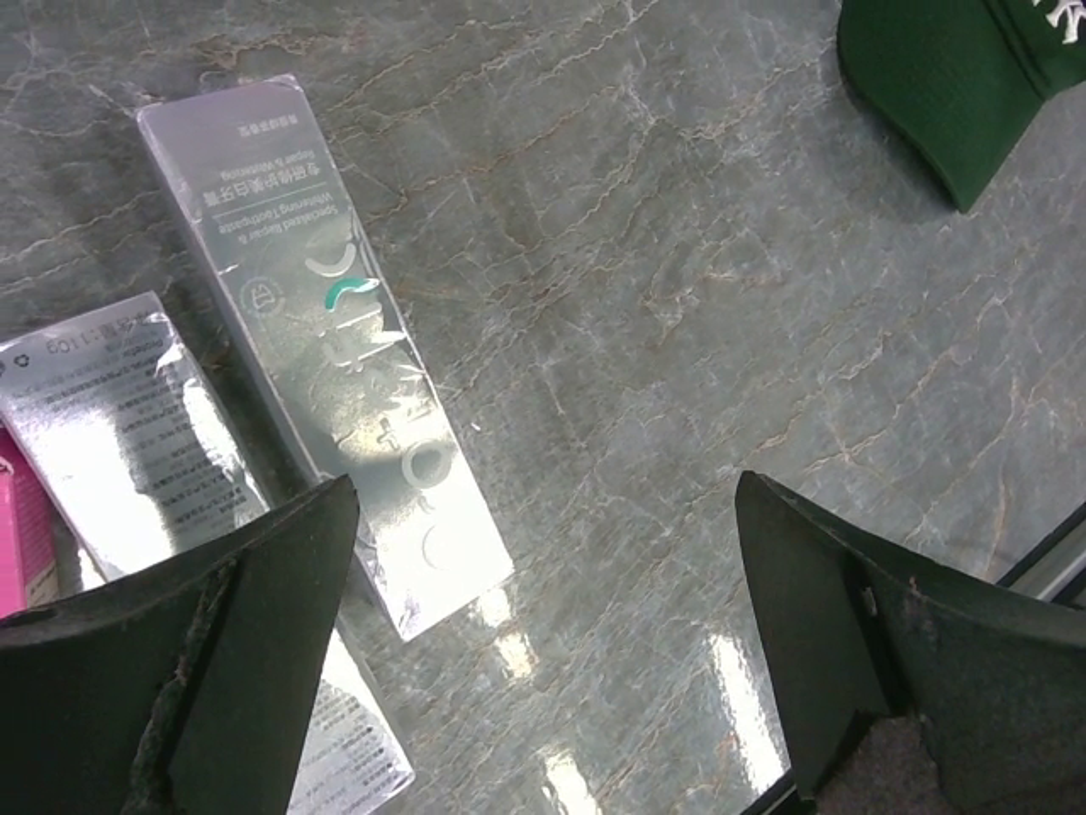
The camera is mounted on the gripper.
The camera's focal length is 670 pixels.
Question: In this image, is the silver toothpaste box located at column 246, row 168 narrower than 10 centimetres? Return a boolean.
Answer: True

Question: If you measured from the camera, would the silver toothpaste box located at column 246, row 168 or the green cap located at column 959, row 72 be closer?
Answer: silver toothpaste box

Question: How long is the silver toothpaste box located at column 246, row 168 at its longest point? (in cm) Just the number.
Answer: 16.7

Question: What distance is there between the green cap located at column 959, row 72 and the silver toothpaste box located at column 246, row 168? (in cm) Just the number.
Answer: 34.5

